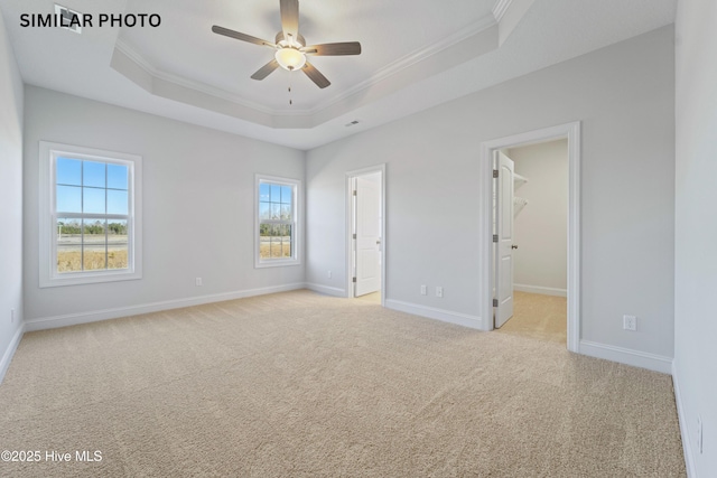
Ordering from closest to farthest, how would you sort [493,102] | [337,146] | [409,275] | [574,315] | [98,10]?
1. [98,10]
2. [574,315]
3. [493,102]
4. [409,275]
5. [337,146]

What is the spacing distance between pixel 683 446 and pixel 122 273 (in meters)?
5.40

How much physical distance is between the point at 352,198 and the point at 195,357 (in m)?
3.36

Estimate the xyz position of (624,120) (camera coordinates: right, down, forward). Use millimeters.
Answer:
(2248, -1003, 2623)

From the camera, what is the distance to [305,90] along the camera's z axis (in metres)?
4.07

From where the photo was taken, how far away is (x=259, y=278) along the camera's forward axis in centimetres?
544

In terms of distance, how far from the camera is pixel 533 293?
5625 millimetres

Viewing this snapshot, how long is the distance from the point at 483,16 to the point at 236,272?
4.68 metres

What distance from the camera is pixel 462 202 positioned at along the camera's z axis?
372 cm

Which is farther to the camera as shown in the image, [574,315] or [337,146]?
[337,146]

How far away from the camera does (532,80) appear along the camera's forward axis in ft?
10.3

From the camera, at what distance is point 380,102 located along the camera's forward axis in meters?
3.84

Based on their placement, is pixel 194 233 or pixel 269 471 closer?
pixel 269 471

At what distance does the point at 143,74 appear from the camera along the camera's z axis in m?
3.49

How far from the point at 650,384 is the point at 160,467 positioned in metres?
3.17

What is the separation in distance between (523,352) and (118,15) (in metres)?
4.45

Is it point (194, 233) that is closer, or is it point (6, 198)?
point (6, 198)

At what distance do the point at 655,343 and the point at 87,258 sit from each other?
5.98 m

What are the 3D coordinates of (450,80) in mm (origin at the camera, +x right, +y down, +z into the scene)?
(979, -1685, 3289)

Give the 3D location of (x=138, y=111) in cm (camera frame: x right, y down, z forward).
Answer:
(-294, -171, 415)

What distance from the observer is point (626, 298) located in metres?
2.62

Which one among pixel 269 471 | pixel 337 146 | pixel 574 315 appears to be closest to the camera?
pixel 269 471

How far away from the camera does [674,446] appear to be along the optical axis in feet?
5.35
